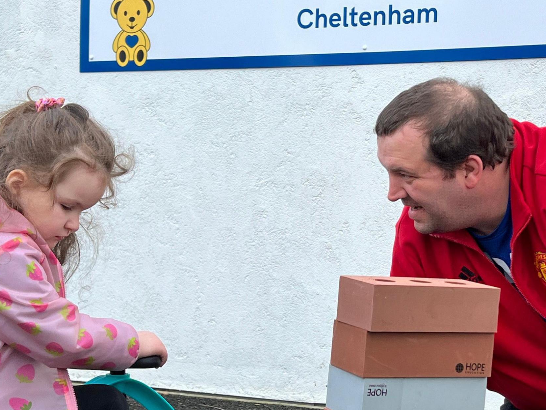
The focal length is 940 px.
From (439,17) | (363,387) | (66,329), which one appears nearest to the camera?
(363,387)

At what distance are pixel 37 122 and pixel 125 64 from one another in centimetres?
263

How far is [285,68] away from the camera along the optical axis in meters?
4.22

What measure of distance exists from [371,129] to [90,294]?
162 centimetres

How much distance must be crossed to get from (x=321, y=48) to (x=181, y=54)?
27.2 inches

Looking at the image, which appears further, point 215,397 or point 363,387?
point 215,397

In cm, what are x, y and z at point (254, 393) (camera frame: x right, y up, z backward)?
(-8, -86, -428)

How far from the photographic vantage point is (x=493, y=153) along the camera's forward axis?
6.29ft

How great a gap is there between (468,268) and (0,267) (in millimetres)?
988

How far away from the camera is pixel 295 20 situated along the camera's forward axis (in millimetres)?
4209

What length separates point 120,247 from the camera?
15.0 feet

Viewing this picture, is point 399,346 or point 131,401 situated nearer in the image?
point 399,346

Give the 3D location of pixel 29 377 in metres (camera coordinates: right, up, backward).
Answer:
(-0.48, -0.34, -1.90)

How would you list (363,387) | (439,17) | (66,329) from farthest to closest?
(439,17)
(66,329)
(363,387)

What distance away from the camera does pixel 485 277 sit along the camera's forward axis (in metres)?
2.05

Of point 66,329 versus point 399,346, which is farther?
point 66,329

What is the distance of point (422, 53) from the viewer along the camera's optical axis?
3.95 meters

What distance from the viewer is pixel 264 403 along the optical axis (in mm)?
4187

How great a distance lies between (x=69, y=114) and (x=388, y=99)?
2.16 metres

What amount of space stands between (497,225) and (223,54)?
2.54 meters

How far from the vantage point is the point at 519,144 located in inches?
79.2

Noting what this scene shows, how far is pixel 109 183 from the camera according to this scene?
2061 mm

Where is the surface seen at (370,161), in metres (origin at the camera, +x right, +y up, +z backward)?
(0.42, 0.19, -4.05)
